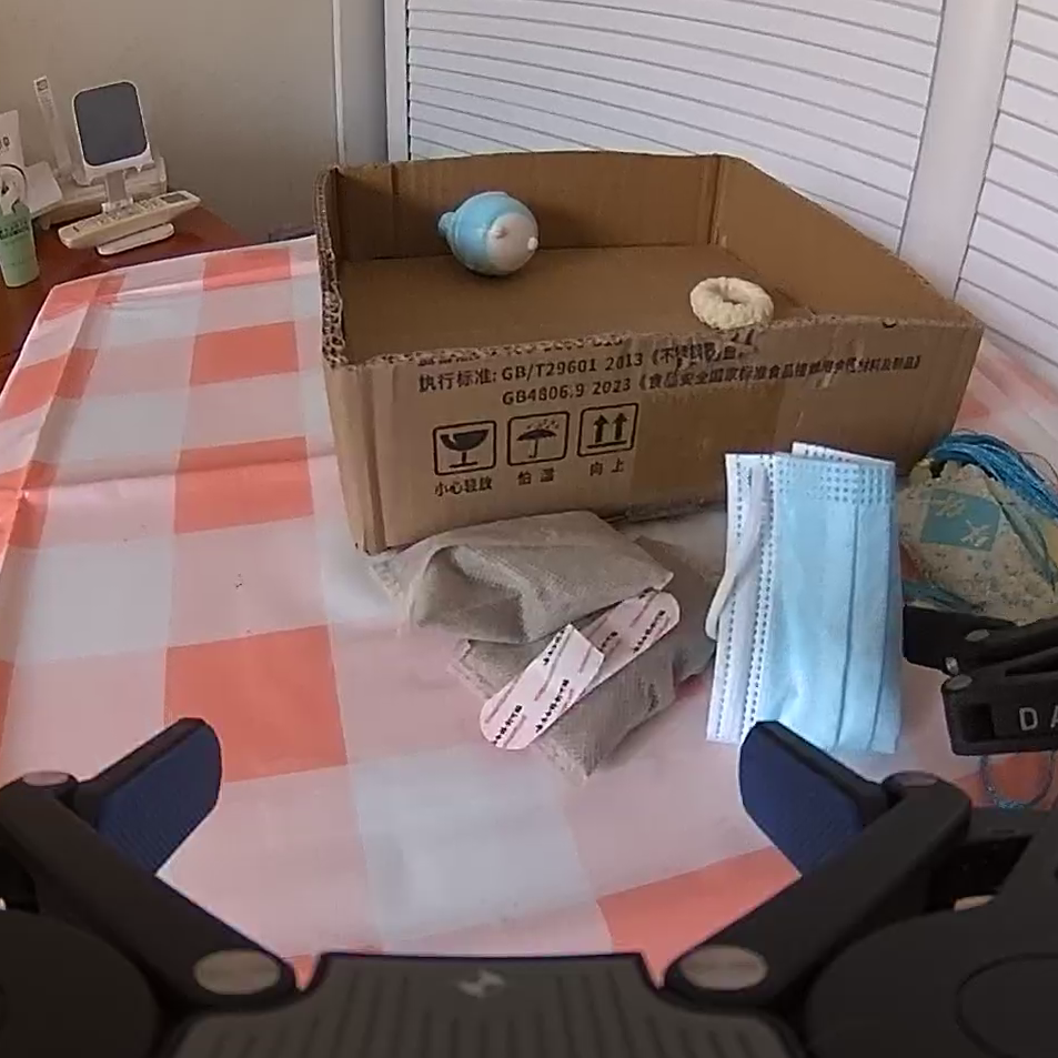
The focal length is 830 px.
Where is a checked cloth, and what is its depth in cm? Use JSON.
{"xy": [134, 499], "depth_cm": 31.7}
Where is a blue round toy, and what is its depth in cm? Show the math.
Position in the image: (489, 233)
Edge pixels: (457, 259), (528, 207)
Span in the image = √((528 − 457)² + (259 − 207)²) = 88 px
Physical span ≈ 4.7 cm
Depth = focal length × physical span / span in the image = 830 × 4.7 / 88 = 44.3 cm
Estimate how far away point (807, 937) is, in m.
0.063
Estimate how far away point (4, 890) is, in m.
0.081
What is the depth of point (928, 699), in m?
0.241
